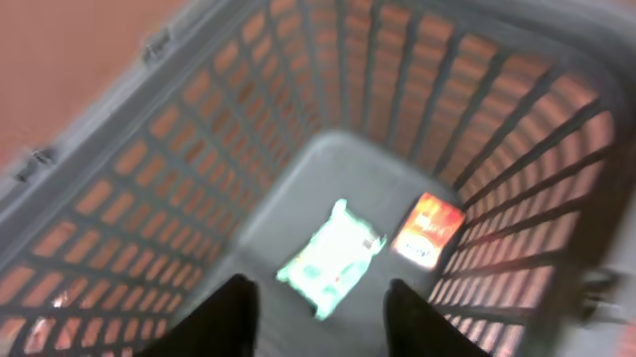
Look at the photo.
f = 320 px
Report fingertip-to-orange packet at (427, 228) range.
Answer:
Something like 29.2 cm.
remaining fingertip advance to the light teal packet at (331, 260)?
Answer:
About 22.7 cm along the axis.
Do we move right or left to line up with the light teal packet at (331, 260)?
Answer:
My answer: right.
